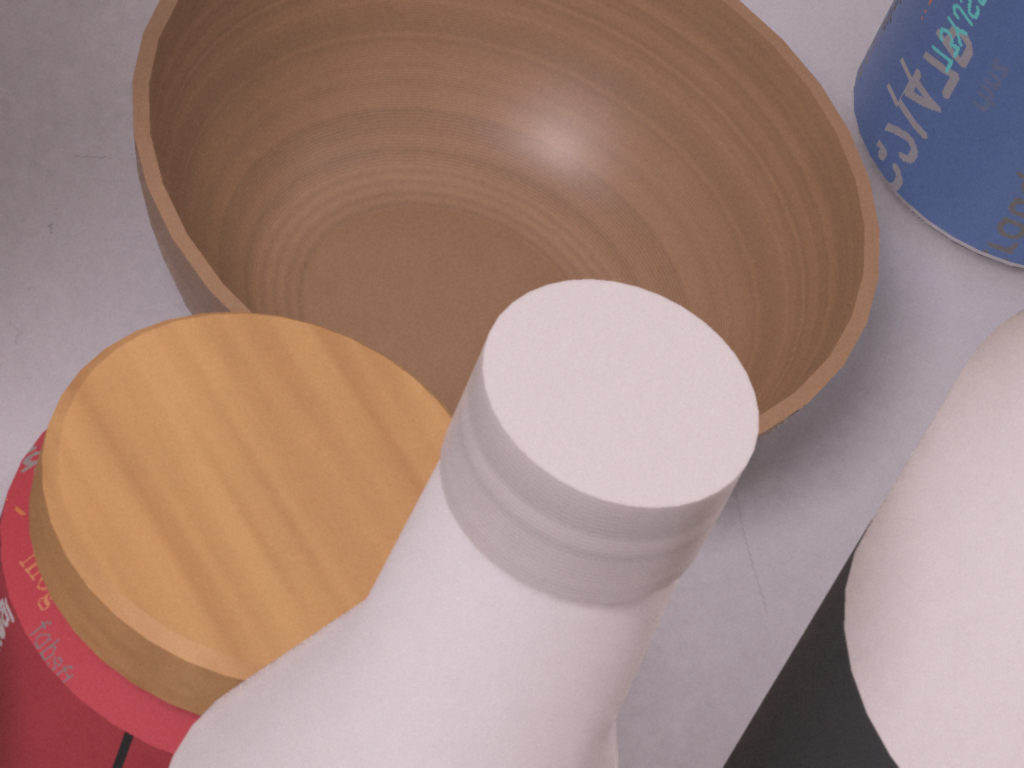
[request] Can you tell how far the bowl at (505, 173) is from the camera in inches?
[reply] That's 27.3 inches.
[request] Measure the straight-line distance from the jar at (196, 526) to the bowl at (505, 173). Use inches.
[reply] approx 8.2 inches
[request] In terms of depth, which comes first from the camera: the jar at (196, 526) or the spot at pixel (979, 741)?
[reply] The nearer one is the spot at pixel (979, 741).
[request] Could you estimate how far the spot at pixel (433, 374) is from the camera in inches?
[reply] It's 26.0 inches away.
